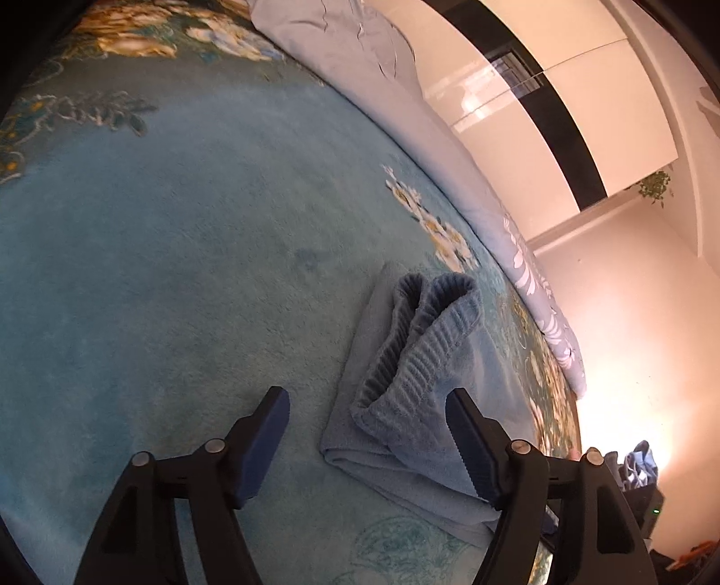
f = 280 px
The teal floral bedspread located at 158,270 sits 10 centimeters from the camera.
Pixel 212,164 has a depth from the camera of 14 centimeters.
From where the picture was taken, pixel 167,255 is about 10 centimeters away.
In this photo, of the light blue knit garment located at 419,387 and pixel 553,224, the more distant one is pixel 553,224.
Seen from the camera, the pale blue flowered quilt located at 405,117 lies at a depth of 43 centimeters.
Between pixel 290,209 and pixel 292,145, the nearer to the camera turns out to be pixel 290,209.
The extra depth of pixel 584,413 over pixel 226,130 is 145 centimeters.
